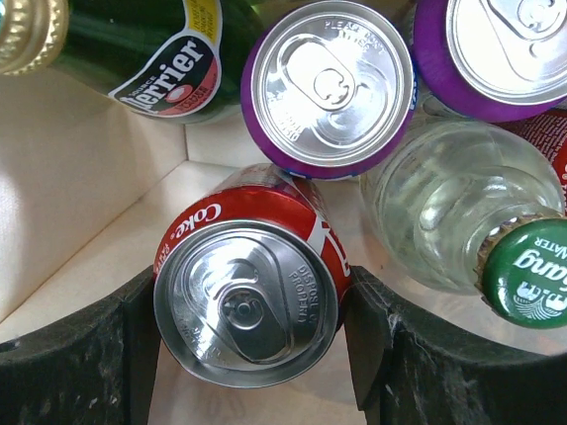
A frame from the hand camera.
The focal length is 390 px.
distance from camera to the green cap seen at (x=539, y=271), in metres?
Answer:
Close to 0.086 metres.
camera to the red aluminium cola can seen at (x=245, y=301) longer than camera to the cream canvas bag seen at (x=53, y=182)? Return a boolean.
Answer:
false
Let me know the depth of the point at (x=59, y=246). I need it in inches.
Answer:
I'd say 6.7 inches.
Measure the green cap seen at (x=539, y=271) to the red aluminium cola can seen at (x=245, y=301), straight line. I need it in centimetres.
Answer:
About 7.2 centimetres, straight-line.
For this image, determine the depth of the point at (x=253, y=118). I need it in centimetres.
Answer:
Depth: 10.9 centimetres.
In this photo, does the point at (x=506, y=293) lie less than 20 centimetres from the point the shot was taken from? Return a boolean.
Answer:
true
